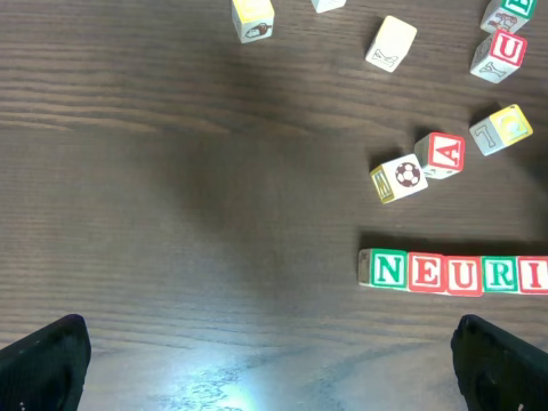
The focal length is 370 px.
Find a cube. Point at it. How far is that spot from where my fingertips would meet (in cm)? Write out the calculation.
Where the fingertips would meet: pixel (264, 337), depth ≈ 9.5 cm
Cube: pixel (387, 51), depth ≈ 32.5 cm
Forward = object depth − fingertip depth = 32.5 − 9.5 = 23.0 cm
Right of the fingertips ≈ 10.6 cm
Down from the fingertips ≈ -16.9 cm
Total distance = √(forward² + right² + down²) = √(23.0² + 10.6² + (-16.9)²) = 30.4 cm
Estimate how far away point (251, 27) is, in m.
0.320
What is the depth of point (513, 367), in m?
0.070
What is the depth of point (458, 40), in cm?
35.8
